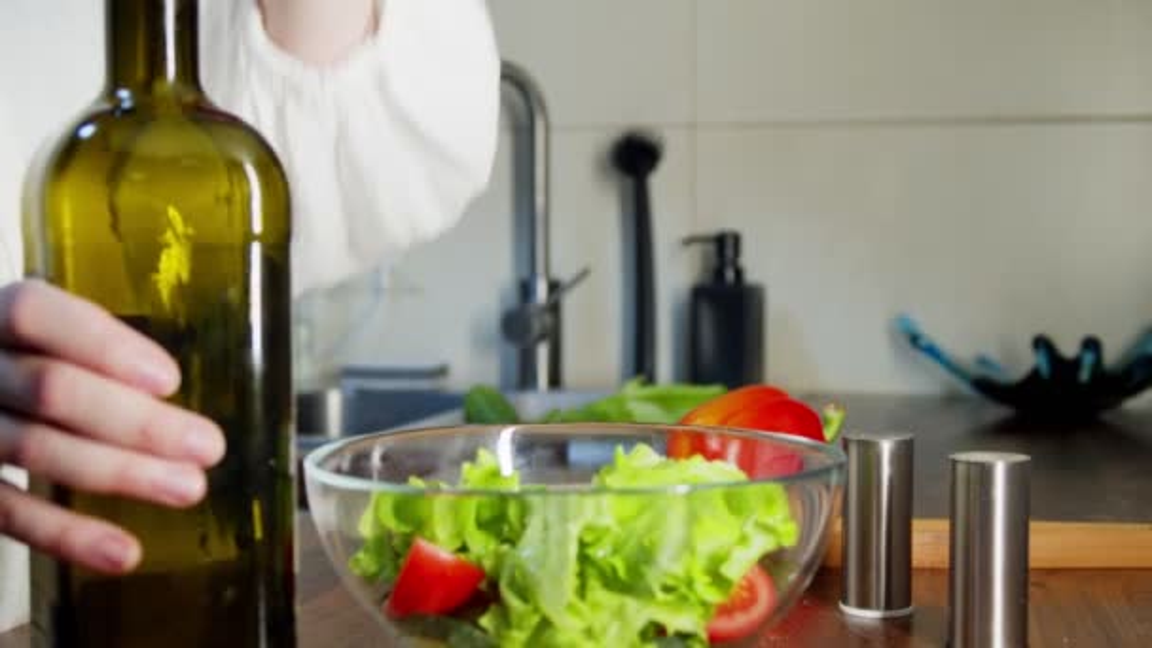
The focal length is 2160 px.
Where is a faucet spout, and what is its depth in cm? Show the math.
Position in the image: (539, 228)
Opposite edges: (523, 69), (542, 387)
Span in the image = √((542 - 523)² + (387 - 69)²) = 319 px
Physical span ≈ 31.7 cm
Distance = focal length × physical span / span in the image = 2160 × 31.7 / 319 = 214.6 cm
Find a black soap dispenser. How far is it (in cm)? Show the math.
Position in the image: (726, 319)
Opposite edges: (724, 230), (728, 387)
Span in the image = √((728 - 724)² + (387 - 230)²) = 157 px
Physical span ≈ 15.2 cm
Distance = focal length × physical span / span in the image = 2160 × 15.2 / 157 = 209.1 cm
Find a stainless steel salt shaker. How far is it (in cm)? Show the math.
Position in the image: (878, 525)
Opposite edges: (876, 616), (880, 434)
Span in the image = √((880 - 876)² + (616 - 434)²) = 182 px
Physical span ≈ 9.5 cm
Distance = focal length × physical span / span in the image = 2160 × 9.5 / 182 = 112.7 cm
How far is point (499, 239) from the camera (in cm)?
221.1
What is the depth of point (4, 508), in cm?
91.3
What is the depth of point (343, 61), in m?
1.283
